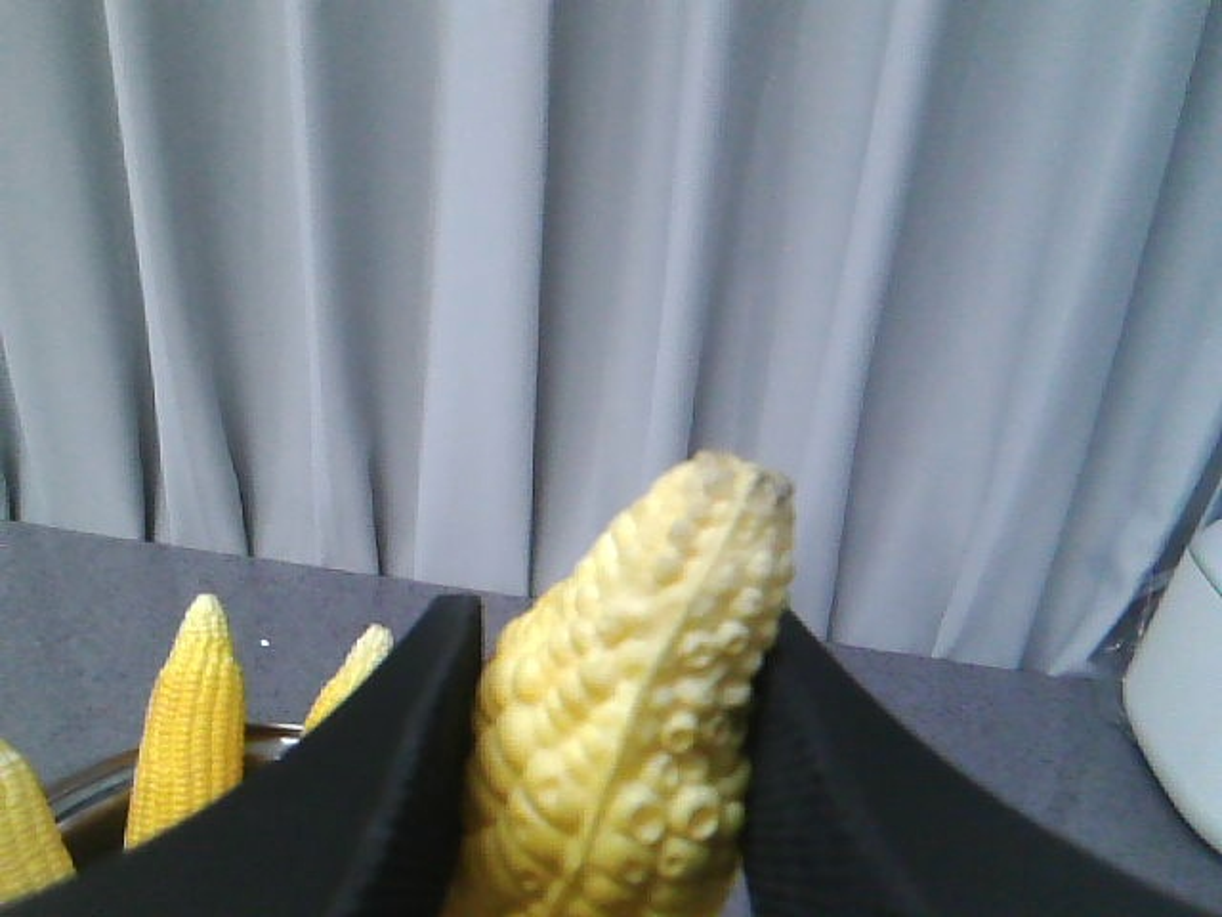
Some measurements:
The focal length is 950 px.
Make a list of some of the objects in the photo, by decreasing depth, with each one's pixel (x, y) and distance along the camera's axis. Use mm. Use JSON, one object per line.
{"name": "gray curtain", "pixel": [430, 291], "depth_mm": 714}
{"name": "dark round bowl", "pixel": [90, 807], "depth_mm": 458}

